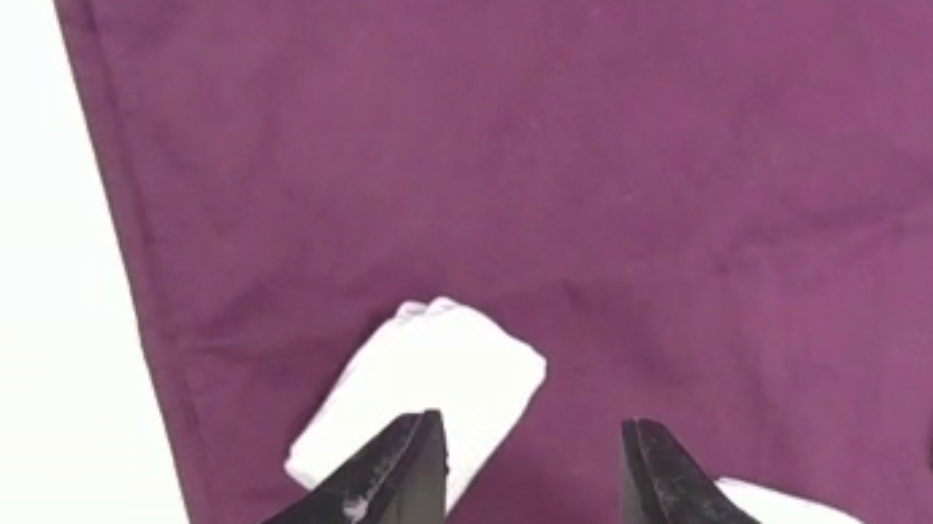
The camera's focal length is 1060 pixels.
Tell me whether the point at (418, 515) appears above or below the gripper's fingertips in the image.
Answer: below
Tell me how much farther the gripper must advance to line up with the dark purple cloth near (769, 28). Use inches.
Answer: 8.5
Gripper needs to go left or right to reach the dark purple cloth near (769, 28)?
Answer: right
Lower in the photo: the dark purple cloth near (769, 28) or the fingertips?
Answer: the fingertips
